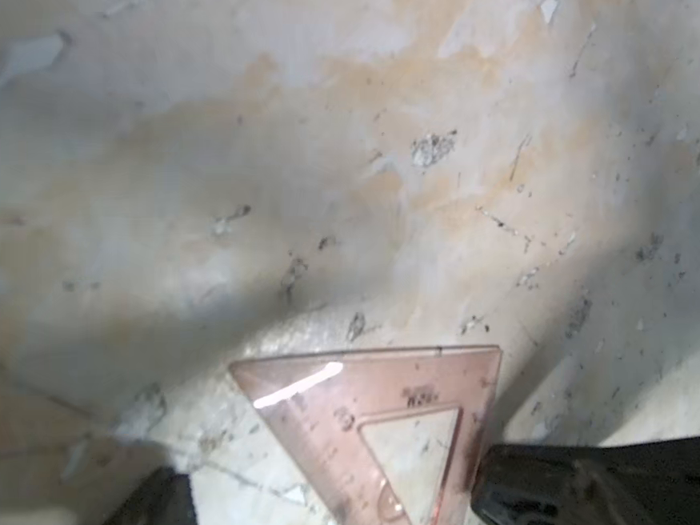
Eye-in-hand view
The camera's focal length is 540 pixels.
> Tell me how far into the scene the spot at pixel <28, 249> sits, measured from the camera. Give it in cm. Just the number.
7.8
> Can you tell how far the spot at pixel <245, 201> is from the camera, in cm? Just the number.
9.4
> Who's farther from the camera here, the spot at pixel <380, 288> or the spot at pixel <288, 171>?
spot at pixel <380, 288>
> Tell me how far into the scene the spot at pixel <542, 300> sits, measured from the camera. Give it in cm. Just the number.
15.9
